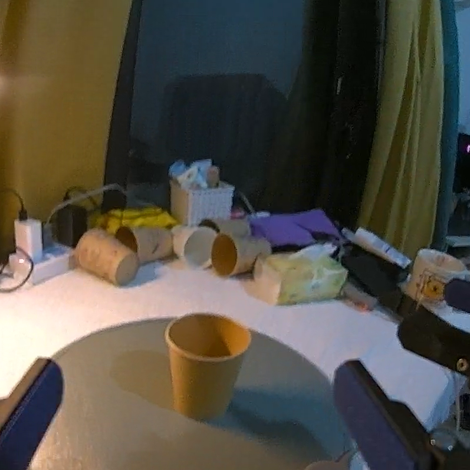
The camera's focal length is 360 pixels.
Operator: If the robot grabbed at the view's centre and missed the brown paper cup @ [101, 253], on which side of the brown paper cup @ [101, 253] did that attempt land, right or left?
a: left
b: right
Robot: b
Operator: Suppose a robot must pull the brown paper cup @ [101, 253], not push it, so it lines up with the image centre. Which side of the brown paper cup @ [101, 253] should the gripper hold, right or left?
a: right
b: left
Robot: a
